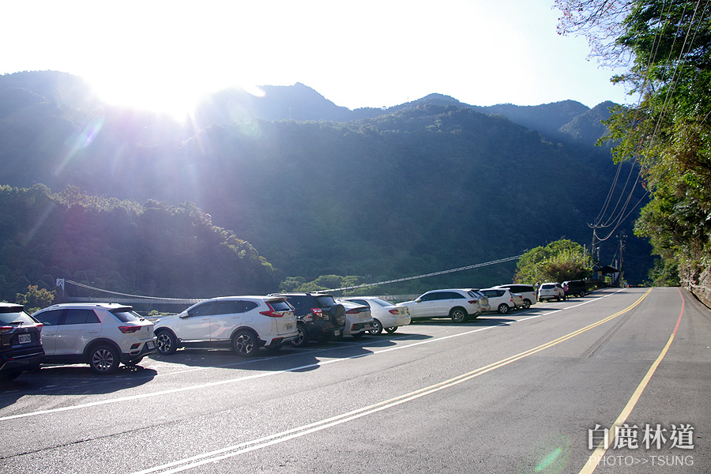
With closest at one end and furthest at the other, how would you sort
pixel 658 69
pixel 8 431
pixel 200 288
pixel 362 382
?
1. pixel 8 431
2. pixel 362 382
3. pixel 658 69
4. pixel 200 288

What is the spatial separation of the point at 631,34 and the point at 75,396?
22.6 m

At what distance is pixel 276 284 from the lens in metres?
64.8

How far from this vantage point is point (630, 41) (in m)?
19.5

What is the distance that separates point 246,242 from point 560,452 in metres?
67.3

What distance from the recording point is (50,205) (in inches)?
1937

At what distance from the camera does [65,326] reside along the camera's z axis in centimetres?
1071

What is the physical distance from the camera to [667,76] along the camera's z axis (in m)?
19.7

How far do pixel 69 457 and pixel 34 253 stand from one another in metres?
48.4

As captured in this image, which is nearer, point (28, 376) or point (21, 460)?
point (21, 460)

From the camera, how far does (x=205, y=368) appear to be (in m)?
11.0

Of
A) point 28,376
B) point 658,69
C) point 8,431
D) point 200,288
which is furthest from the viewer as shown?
point 200,288

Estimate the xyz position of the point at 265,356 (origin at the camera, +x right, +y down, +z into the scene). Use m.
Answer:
(-2.46, 3.26, 12.80)

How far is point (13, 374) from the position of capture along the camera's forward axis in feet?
31.8

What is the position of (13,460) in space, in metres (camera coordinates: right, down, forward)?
(-3.78, 2.47, 5.19)

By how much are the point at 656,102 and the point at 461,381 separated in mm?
18656

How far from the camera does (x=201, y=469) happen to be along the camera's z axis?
4781 millimetres

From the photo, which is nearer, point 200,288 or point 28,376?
point 28,376

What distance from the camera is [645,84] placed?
68.2 feet

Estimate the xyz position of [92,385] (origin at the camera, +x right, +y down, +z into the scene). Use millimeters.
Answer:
(-5192, 2935, 9266)

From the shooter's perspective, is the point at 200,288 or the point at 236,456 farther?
the point at 200,288

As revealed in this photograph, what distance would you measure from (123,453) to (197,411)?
5.72 ft

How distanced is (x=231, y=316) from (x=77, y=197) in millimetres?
54515
